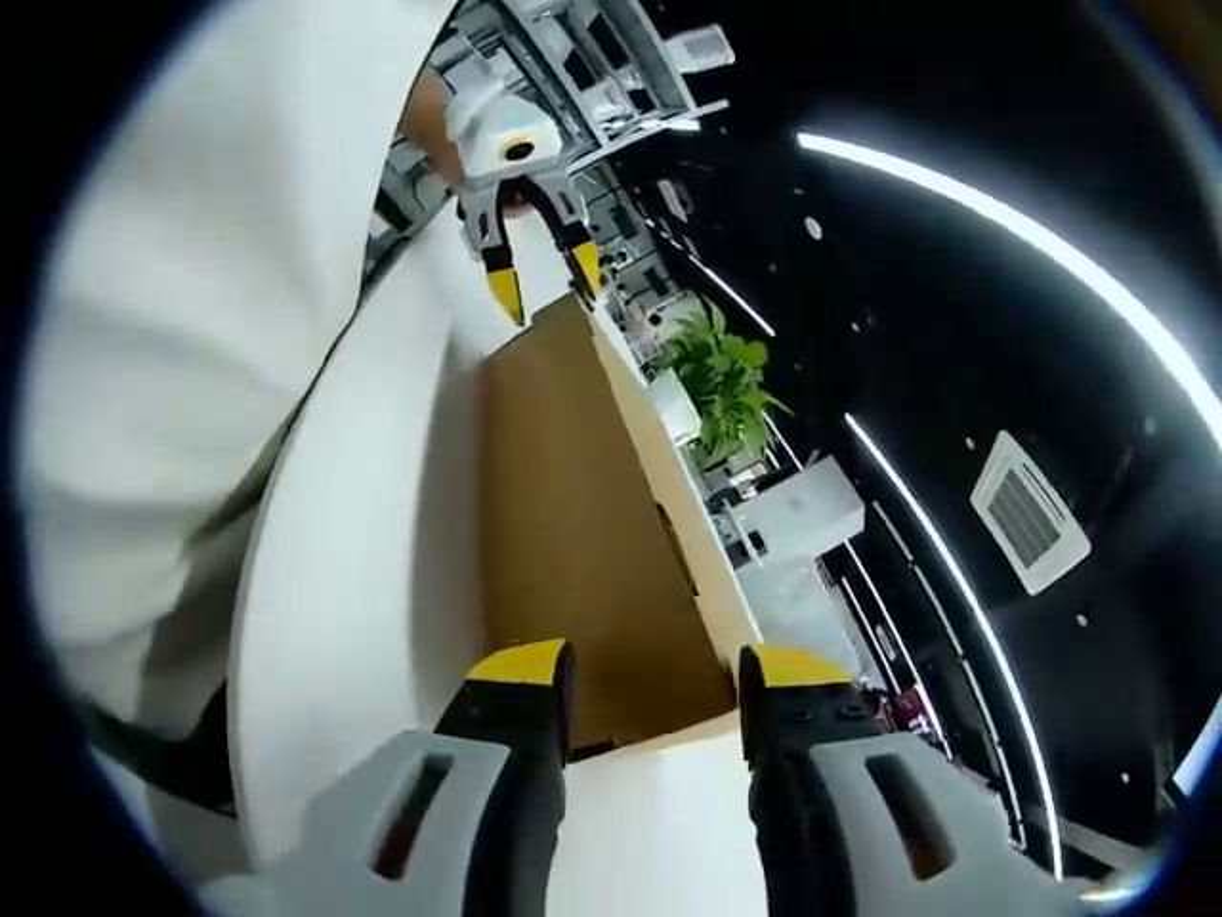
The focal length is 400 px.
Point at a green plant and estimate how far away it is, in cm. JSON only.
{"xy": [718, 363], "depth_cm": 82.7}
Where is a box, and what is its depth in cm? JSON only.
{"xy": [600, 549], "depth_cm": 15.0}
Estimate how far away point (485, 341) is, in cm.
32.3
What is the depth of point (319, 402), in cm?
12.3
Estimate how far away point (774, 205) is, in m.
3.127
